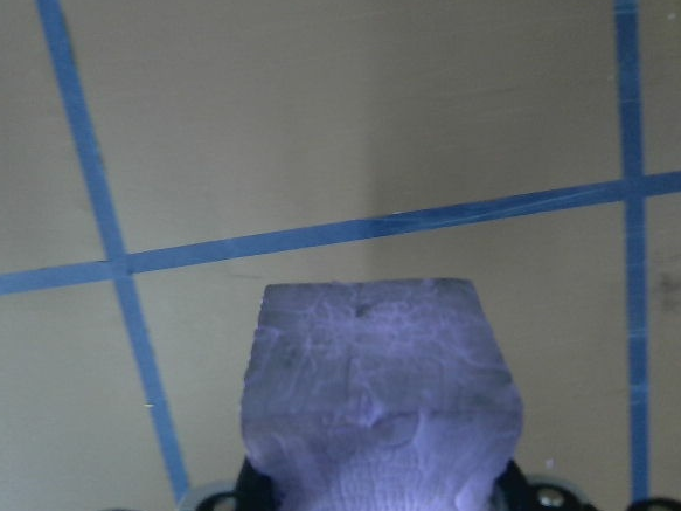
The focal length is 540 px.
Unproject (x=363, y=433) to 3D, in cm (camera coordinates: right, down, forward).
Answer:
(0.5, 3.8, 11.7)

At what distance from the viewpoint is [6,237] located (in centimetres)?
25.2

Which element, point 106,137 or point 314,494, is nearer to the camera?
point 314,494

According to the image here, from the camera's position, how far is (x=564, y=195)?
250 mm

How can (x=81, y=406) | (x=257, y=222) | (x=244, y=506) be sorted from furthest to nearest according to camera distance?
(x=81, y=406) > (x=257, y=222) > (x=244, y=506)

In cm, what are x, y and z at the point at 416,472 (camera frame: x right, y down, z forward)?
(1.7, 4.9, 12.2)

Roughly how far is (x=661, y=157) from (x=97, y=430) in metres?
0.306

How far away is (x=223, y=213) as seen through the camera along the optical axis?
0.820 feet

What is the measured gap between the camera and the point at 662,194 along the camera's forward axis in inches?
9.85

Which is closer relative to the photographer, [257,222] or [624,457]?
[257,222]

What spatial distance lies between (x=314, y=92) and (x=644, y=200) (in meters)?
0.159

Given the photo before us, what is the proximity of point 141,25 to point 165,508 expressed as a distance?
245mm

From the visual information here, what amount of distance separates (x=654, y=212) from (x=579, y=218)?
35mm

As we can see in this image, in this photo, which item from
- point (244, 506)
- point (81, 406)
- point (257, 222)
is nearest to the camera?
point (244, 506)

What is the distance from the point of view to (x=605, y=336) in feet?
0.883

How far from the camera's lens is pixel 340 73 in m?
0.234

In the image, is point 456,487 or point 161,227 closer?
point 456,487

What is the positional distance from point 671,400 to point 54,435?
320 millimetres

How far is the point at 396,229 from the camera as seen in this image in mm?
253

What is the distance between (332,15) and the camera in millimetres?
227

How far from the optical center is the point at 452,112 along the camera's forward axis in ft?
0.784

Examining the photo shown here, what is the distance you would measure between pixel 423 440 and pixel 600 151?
183 millimetres

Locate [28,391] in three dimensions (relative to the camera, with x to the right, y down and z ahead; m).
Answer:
(-0.160, 0.069, 0.274)
